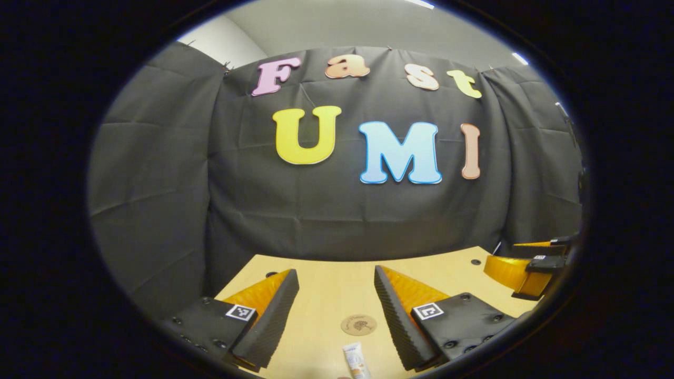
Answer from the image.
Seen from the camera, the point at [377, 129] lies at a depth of 0.745 meters.
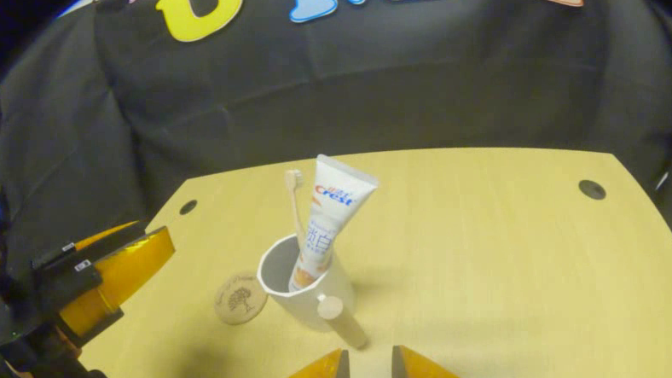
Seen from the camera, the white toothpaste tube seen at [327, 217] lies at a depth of 0.198 meters.
